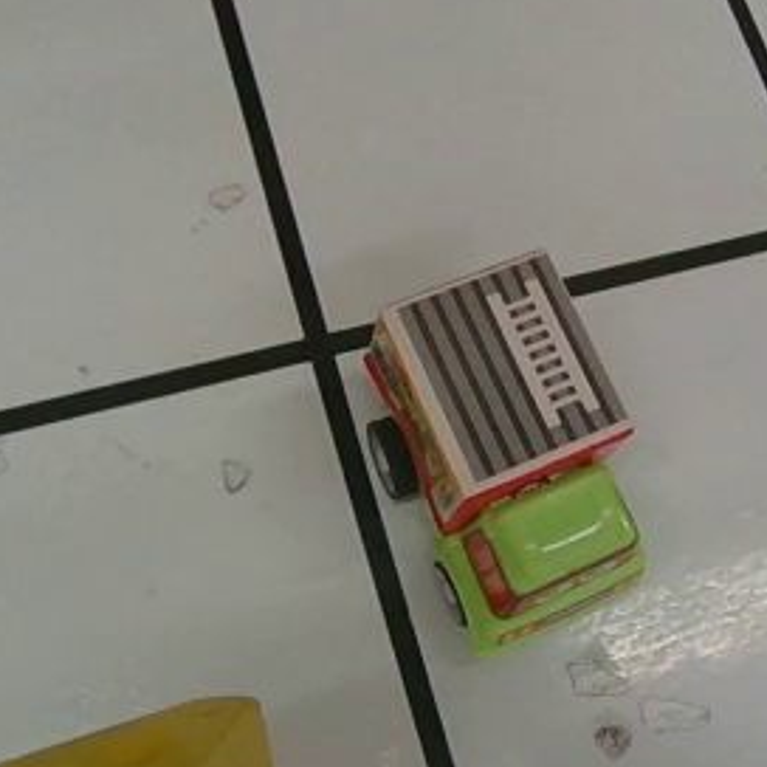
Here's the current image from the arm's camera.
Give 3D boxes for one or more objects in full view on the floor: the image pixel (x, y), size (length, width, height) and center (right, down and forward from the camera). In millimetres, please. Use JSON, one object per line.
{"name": "green toy truck", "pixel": [503, 415], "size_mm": [47, 29, 36], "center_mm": [17, 13, 164]}

